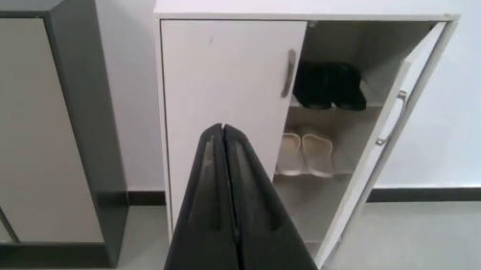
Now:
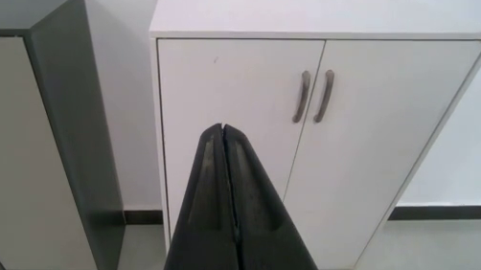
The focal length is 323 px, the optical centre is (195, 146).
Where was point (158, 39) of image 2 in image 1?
[161, 20]
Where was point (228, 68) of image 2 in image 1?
[222, 47]
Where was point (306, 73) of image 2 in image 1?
[291, 51]
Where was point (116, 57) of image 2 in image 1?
[121, 44]
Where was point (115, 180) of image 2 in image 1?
[120, 161]
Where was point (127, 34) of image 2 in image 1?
[132, 22]
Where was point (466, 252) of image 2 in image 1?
[448, 230]
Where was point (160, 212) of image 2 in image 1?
[163, 193]
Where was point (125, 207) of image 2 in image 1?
[128, 188]
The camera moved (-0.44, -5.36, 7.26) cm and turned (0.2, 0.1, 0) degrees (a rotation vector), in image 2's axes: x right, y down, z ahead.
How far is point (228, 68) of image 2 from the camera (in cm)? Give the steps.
Match in image 1: (222, 47)
Lens distortion: small
Without the rotation = (222, 47) rotated by (-0.2, -0.1, 0) degrees = (221, 48)
Disparity in y = 48 - 68 = -20 px
Pixels from centre = 48 - 146 = -98 px
Depth = (focal length * move down - pixels from centre * move ahead) / disparity = (323 * (-5.36) - (-98) * 7.26) / (-20) = (-1731.28 - (-711.48)) / (-20) = -1019.8 / (-20) = 51.0 cm
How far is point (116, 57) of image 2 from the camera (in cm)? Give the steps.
Match in image 1: (121, 44)
Lens distortion: small
Without the rotation = (121, 44) rotated by (-0.2, -0.1, 0) degrees = (120, 45)
Disparity in y = 45 - 57 = -12 px
Pixels from centre = 45 - 146 = -101 px
Depth = (focal length * move down - pixels from centre * move ahead) / disparity = (323 * (-5.36) - (-101) * 7.26) / (-12) = (-1731.28 - (-733.26)) / (-12) = -998.02 / (-12) = 83.2 cm
